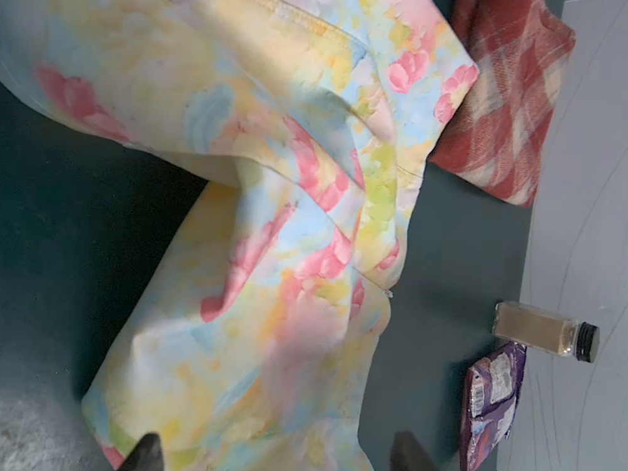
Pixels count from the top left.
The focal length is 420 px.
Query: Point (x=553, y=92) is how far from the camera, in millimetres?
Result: about 482 millimetres
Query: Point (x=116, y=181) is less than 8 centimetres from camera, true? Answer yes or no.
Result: no
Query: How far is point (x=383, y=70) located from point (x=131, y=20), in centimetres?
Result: about 19.7 centimetres
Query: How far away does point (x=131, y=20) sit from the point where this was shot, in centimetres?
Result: about 13.6 centimetres
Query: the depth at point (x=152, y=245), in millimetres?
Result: about 192 millimetres
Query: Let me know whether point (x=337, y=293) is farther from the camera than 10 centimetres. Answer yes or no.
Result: yes
